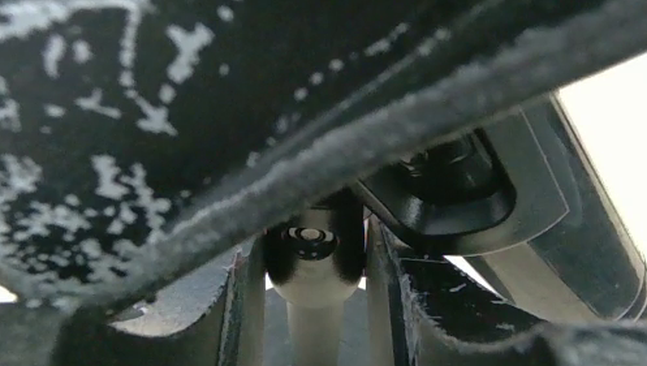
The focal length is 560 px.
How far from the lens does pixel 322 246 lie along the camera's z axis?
0.124m

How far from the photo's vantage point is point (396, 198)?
0.346ft

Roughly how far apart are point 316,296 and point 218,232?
83 millimetres

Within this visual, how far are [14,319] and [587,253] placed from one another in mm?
111

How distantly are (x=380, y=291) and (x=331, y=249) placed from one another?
20 mm

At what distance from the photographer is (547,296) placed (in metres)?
0.121

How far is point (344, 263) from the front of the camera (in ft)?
0.420

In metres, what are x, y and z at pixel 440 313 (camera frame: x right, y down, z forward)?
(0.016, 0.018, 0.080)

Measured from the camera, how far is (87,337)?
0.034m

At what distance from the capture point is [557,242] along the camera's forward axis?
11.3 centimetres

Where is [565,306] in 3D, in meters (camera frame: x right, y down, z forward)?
(0.052, 0.027, 0.124)

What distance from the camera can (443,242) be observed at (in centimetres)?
10.5

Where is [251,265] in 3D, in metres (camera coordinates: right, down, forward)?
(-0.012, 0.014, 0.099)

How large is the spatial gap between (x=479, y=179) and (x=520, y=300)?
0.112 feet

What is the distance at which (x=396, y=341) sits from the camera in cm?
8.8

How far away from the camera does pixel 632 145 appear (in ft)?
1.021

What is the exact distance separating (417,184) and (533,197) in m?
0.021

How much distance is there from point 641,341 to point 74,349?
34 millimetres
